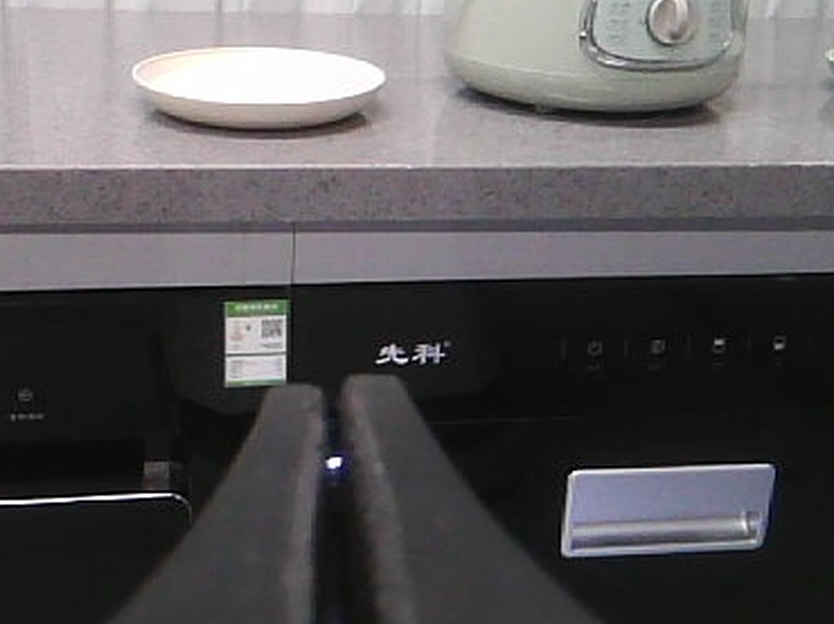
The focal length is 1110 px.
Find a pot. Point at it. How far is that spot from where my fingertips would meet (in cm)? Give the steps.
Where the fingertips would meet: at (332, 448), depth ≈ 12.0 cm
Pot: at (562, 25), depth ≈ 82.4 cm
Forward = object depth − fingertip depth = 82.4 − 12.0 = 70.4 cm
Right of the fingertips ≈ 17.2 cm
Down from the fingertips ≈ -13.7 cm
Total distance = √(forward² + right² + down²) = √(70.4² + 17.2² + (-13.7)²) = 73.8 cm
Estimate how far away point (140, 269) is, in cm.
73.7
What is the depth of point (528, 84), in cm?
84.8
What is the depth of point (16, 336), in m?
0.74
